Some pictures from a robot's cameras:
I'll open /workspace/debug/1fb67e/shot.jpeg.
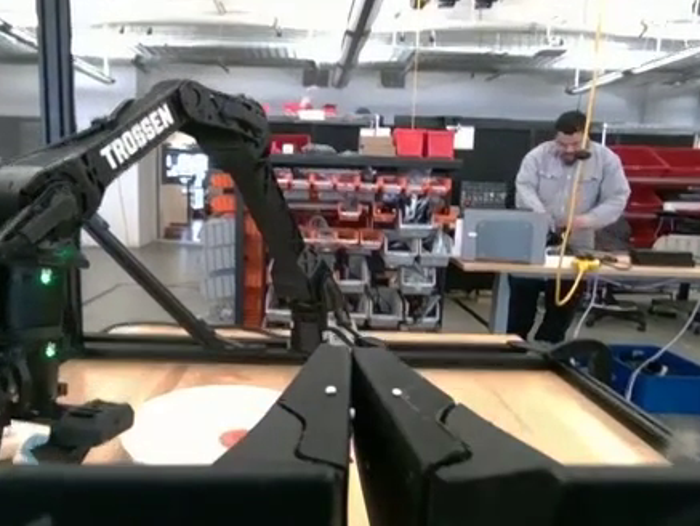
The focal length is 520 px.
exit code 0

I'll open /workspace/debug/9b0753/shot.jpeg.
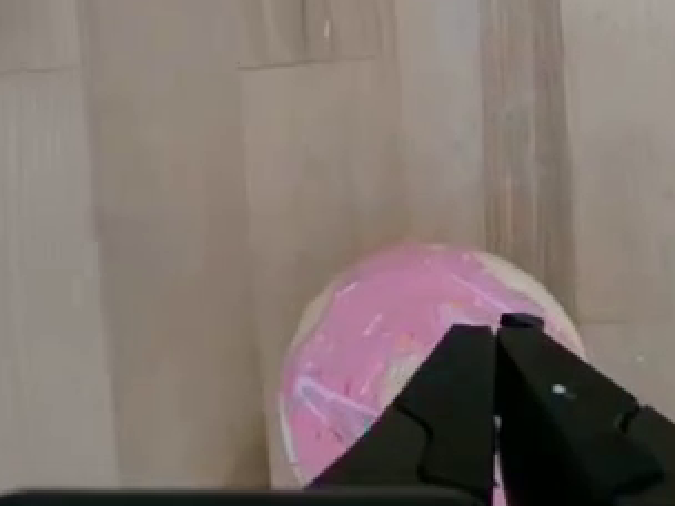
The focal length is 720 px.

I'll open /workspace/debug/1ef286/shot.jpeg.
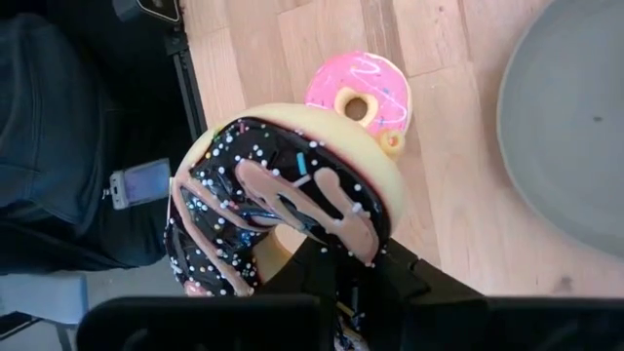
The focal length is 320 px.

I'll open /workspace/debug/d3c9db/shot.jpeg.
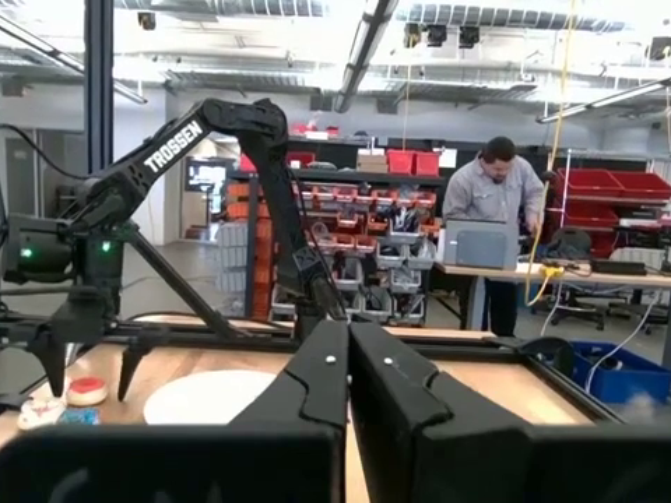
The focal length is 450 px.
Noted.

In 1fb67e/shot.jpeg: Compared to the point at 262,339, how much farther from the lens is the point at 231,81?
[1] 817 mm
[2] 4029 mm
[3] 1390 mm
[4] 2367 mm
2
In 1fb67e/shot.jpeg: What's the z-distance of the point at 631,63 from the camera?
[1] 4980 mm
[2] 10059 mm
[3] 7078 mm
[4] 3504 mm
1
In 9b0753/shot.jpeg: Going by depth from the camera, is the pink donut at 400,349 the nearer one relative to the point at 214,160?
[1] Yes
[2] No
1
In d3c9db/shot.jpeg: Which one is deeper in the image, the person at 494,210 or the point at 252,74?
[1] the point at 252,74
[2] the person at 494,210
1
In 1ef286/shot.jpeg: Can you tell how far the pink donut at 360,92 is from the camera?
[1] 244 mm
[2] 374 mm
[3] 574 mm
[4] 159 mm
1
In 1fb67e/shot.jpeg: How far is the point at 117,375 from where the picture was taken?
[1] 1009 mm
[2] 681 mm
2
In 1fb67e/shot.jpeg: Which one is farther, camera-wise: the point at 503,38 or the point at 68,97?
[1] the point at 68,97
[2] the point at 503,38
2
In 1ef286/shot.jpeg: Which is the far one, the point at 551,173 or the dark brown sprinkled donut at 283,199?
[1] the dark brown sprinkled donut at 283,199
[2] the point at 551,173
2
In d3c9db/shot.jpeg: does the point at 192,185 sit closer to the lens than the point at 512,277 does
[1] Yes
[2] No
2
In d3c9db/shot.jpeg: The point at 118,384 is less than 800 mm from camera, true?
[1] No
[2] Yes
2
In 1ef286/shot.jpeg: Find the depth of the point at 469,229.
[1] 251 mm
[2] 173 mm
1
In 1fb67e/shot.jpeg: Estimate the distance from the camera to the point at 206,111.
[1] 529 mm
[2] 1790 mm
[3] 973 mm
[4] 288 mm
1
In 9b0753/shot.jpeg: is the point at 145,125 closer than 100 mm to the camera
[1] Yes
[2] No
2
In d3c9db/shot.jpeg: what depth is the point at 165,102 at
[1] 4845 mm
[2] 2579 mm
1
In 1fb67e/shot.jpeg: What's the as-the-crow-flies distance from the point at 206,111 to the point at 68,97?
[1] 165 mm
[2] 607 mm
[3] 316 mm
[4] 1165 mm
3
